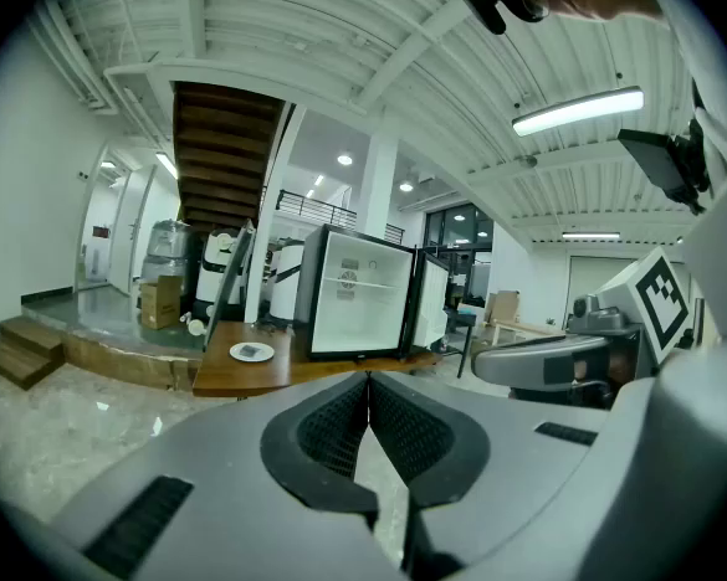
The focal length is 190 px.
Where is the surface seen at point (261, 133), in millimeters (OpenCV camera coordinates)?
(-1434, -2161, 1957)

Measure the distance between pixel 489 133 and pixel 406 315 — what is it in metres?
2.874

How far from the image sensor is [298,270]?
6.739 feet

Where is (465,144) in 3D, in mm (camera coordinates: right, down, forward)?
(1547, -2225, 2197)

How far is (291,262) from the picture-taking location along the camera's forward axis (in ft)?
6.689

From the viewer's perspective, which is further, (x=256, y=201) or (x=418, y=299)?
(x=256, y=201)

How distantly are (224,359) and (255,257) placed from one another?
49.18 inches

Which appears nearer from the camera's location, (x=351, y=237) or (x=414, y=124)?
(x=351, y=237)

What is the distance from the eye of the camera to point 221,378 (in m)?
0.506

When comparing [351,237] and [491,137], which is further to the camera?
[491,137]

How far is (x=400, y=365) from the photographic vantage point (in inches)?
35.02

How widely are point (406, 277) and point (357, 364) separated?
0.489 meters

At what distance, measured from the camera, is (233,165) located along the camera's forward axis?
220.7 centimetres

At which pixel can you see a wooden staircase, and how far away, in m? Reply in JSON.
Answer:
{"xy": [224, 152], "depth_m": 2.080}

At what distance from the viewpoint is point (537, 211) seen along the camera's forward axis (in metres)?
3.352

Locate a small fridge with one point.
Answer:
(359, 308)

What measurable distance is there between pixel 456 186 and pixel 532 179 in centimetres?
147.3

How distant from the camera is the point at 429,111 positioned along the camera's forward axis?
5.757 feet

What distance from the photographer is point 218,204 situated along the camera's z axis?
2.815m
